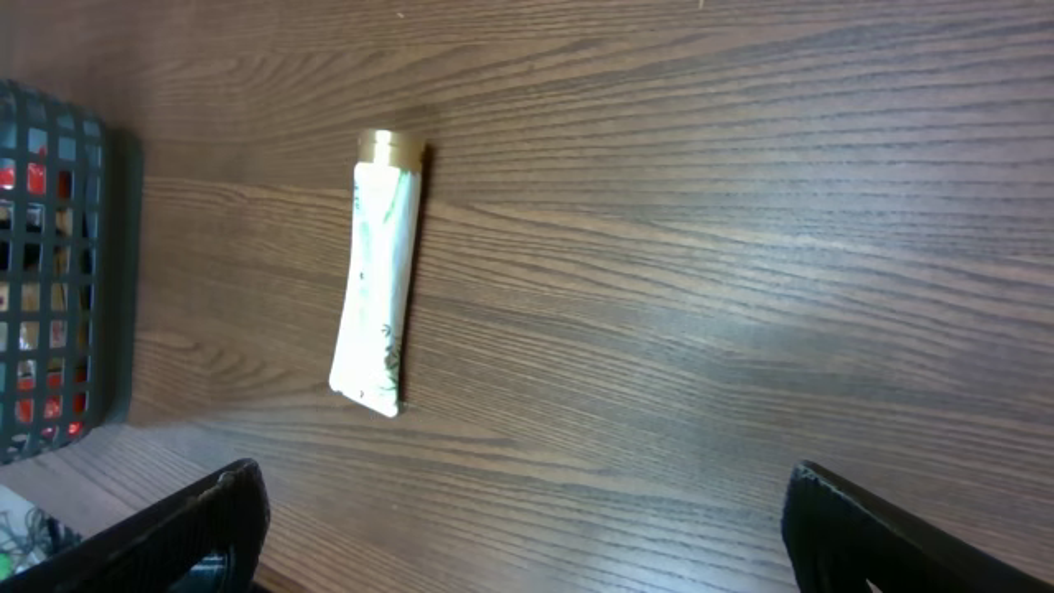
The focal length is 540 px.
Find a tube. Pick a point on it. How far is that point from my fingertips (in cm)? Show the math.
Where the fingertips would meet: pixel (521, 490), depth ≈ 9.5 cm
Tube: pixel (381, 272), depth ≈ 39.3 cm
Ahead = object depth - fingertip depth = 39.3 - 9.5 = 29.8 cm
Right of the fingertips ≈ -10.3 cm
Down from the fingertips ≈ -5.1 cm
Total distance = sqrt(ahead^2 + right^2 + down^2) = sqrt(29.8^2 + (-10.3)^2 + (-5.1)^2) = 31.9 cm
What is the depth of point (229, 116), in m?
0.525
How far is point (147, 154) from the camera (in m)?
0.583
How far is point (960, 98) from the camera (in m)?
0.275
